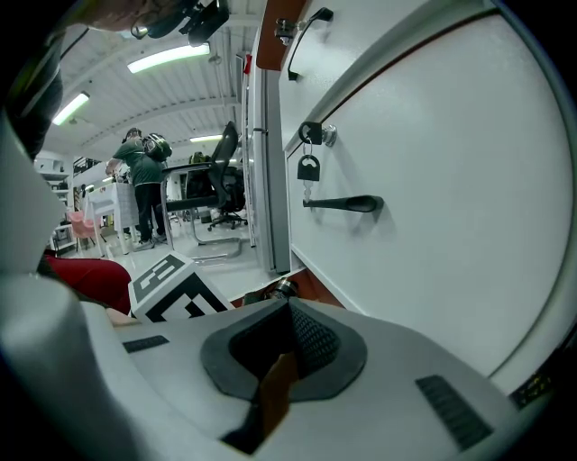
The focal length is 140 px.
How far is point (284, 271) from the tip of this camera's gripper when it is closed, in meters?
0.577

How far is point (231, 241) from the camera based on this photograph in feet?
4.332

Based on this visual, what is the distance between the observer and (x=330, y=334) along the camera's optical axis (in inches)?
2.39

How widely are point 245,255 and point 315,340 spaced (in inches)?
38.29

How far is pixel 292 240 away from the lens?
0.278 metres

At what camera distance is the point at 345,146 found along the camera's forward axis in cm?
9.8

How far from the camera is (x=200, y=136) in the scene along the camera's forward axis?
11.043 ft

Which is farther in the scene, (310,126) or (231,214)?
(231,214)

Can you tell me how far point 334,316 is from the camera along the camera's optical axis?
2.95 inches

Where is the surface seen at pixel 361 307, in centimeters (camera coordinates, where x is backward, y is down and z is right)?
(-10.2, 6.6, 6.3)

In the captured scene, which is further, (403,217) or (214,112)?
(214,112)

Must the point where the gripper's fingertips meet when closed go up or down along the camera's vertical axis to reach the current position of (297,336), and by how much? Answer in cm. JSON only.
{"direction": "down", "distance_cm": 2.2}

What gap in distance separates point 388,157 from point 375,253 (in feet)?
0.208

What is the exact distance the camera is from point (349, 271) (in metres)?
0.117

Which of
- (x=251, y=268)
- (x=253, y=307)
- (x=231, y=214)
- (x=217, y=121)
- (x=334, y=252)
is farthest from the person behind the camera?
(x=217, y=121)

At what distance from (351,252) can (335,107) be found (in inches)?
5.22

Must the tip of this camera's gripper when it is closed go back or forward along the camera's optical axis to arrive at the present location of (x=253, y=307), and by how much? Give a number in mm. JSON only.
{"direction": "back", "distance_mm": 18}

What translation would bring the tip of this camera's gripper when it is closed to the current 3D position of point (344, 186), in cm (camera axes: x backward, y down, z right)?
(-0.3, -9.2, 5.5)

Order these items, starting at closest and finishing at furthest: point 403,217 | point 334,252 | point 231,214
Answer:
point 403,217
point 334,252
point 231,214

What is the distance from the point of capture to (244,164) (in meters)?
0.986

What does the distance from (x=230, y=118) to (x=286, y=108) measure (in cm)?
418.3

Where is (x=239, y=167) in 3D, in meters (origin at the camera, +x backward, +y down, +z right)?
(-2.424, -1.261, -0.964)

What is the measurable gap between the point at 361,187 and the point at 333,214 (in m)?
0.045

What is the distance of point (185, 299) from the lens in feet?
0.311

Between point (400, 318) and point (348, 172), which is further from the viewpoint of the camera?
point (348, 172)

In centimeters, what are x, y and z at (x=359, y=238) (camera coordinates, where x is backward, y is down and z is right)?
(-10.1, 0.5, 5.5)

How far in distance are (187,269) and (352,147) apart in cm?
17.0
